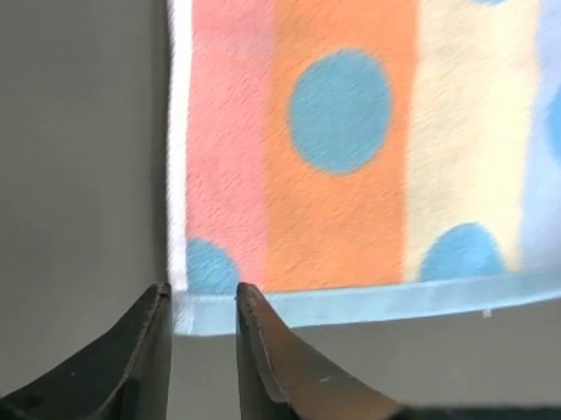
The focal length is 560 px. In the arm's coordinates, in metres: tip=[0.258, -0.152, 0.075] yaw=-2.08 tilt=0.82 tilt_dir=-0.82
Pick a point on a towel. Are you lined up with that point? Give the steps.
Towel: pixel (349, 96)
Going straight down, the gripper lands at: (151, 262)
Offset right in the image ≈ 0.076 m
Offset up in the image ≈ 0.062 m
Image right, in the arm's axes = (cos(yaw), sin(yaw)) = (cos(-2.08), sin(-2.08)) = (-0.487, -0.873)
Image up, in the arm's axes = (-sin(yaw), cos(yaw)) = (0.873, -0.487)
Move = offset right × image right + offset up × image up = 0.076 × (-0.487, -0.873) + 0.062 × (0.873, -0.487) = (0.017, -0.097) m
Goal = tip + move = (0.258, -0.152) + (0.017, -0.097) = (0.275, -0.249) m
Distance to move = √(0.017² + (-0.097)²) = 0.098 m
Lined up (within 0.02 m)? 0.098 ≥ 0.02, so no
